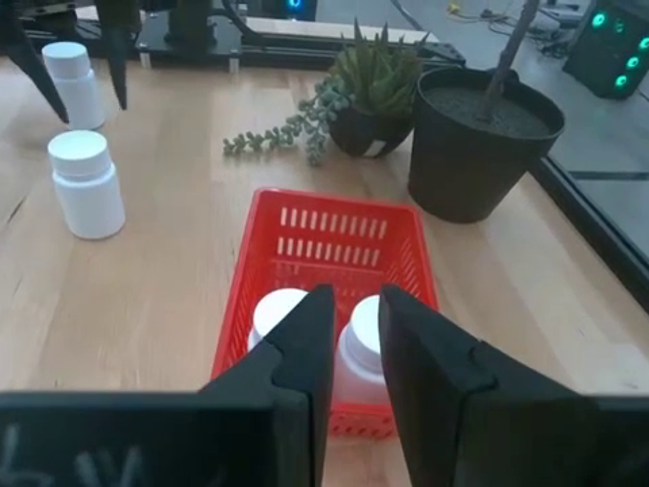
- does the gripper's pointing line pass within 3.7 centimeters of the small succulent seen at [371, 80]
True or false?
- false
- From the tips of the fingers, how far is it to the white cap seen at [66, 60]? [cm]
- 39.4 centimeters
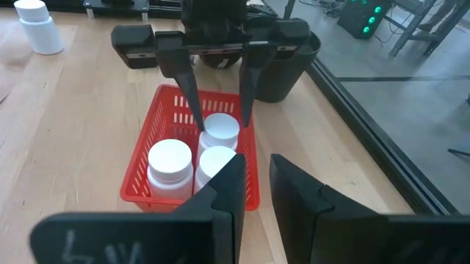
- From the tips of the fingers, how far is it to the white cap seen at [38, 14]? [cm]
- 42.4 centimeters
